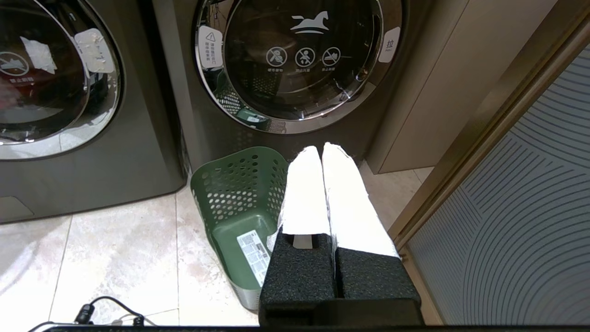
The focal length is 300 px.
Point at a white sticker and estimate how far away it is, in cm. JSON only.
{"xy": [91, 42], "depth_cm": 62.4}
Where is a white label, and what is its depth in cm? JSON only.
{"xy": [392, 35], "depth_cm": 75.5}
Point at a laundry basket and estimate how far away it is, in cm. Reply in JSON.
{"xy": [238, 182], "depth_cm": 93.7}
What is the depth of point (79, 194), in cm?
93.3
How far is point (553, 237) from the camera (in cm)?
50.6
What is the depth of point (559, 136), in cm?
46.5
